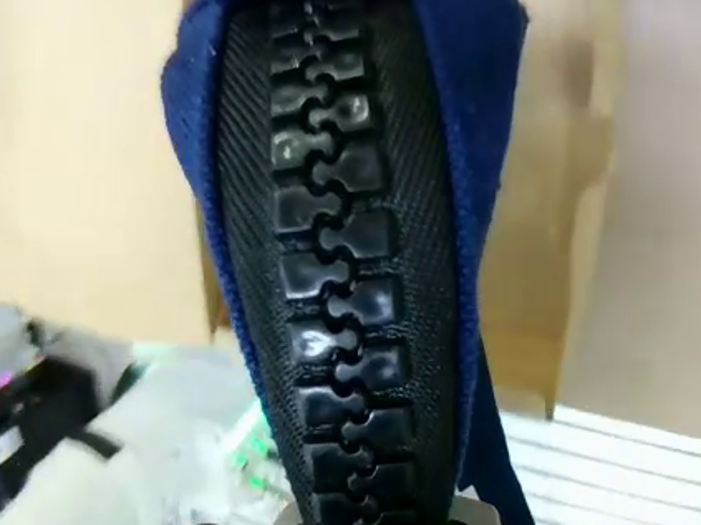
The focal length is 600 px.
- depth reading for point (398,202) (m): 0.067
- front-most of point (206,88), point (198,509): point (206,88)
- point (198,429) depth value (m): 0.540
- point (398,202) / point (686,505) distance (m): 0.553
- camera range to point (686,505) (m): 0.466
- depth at point (27,454) (m): 1.771
- camera-to-point (15,472) distance (m): 1.721
